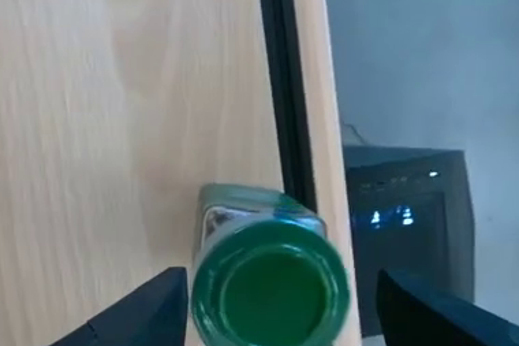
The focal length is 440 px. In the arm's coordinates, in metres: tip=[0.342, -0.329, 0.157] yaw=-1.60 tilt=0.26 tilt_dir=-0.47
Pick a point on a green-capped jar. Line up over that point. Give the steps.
Green-capped jar: pixel (268, 294)
Going straight down, the gripper lands at: (279, 275)
Gap right in the picture ≈ -0.003 m
Gap up in the picture ≈ -0.005 m
Picture right, in the arm's axes = (cos(yaw), sin(yaw)) = (cos(-1.60), sin(-1.60)) = (-0.029, -1.000)
Picture up, in the arm's axes = (-sin(yaw), cos(yaw)) = (1.000, -0.029)
Move = gap right * picture right + gap up * picture up = -0.003 * (-0.029, -1.000) + (-0.005) * (1.000, -0.029) = (-0.005, 0.003) m
New position = tip + move = (0.342, -0.329) + (-0.005, 0.003) = (0.337, -0.326) m
Distance to move = sqrt((-0.005)^2 + 0.003^2) = 0.006 m
Lined up to begin with (within 0.02 m)? 0.006 < 0.02, so yes
